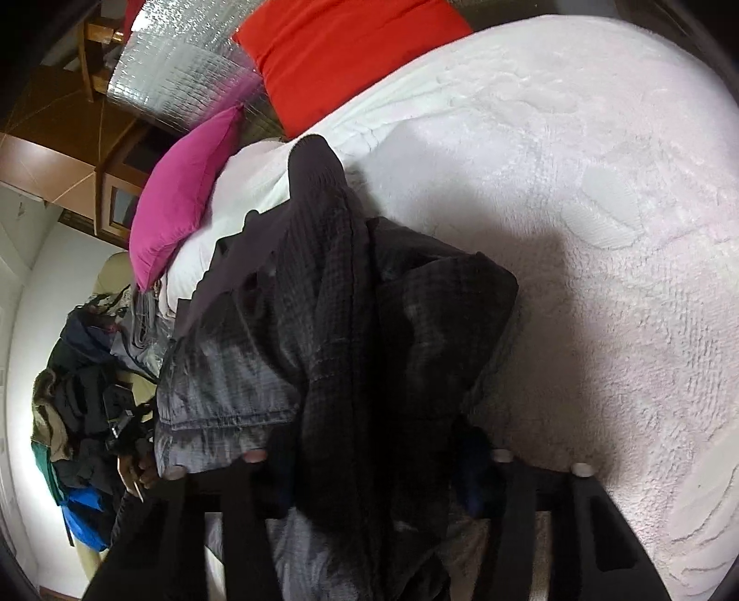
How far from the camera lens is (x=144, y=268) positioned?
466 mm

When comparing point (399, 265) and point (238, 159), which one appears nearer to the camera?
point (399, 265)

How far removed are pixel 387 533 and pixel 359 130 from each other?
1.011 ft

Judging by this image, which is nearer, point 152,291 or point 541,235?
point 541,235

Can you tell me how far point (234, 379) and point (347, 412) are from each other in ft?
0.27

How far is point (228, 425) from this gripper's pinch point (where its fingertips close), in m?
0.09

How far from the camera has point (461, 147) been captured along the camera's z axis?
0.484 ft

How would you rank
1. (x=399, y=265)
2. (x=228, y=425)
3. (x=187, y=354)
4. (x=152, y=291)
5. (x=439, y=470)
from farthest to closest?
(x=152, y=291), (x=187, y=354), (x=228, y=425), (x=399, y=265), (x=439, y=470)

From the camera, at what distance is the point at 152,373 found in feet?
1.99

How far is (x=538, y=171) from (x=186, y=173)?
0.54 meters

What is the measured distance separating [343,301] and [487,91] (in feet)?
0.65

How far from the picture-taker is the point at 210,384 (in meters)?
0.15

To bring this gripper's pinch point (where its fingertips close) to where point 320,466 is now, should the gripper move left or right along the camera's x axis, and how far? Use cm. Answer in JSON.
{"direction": "left", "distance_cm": 1.9}

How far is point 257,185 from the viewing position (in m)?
0.36

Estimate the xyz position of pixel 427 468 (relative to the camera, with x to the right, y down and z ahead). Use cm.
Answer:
(1.7, 4.8, 8.5)

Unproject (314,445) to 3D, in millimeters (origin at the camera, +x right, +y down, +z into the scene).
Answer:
(-20, 38, 83)

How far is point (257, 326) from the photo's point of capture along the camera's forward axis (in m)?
0.14

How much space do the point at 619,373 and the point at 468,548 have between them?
3.46 inches

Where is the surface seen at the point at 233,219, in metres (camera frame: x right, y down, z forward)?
(-0.217, -0.159, 0.371)

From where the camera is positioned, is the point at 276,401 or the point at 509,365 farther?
the point at 276,401

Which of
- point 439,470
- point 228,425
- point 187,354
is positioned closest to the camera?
point 439,470

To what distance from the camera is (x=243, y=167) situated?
38.9cm

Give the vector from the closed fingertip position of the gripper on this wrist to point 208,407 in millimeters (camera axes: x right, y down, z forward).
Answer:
(-104, 14, 17)

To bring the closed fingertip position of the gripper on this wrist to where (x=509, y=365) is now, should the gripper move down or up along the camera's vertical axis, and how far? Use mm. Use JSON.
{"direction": "up", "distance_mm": 21}

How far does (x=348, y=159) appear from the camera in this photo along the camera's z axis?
230 millimetres

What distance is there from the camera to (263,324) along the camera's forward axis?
0.14 m

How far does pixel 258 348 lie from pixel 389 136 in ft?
0.64
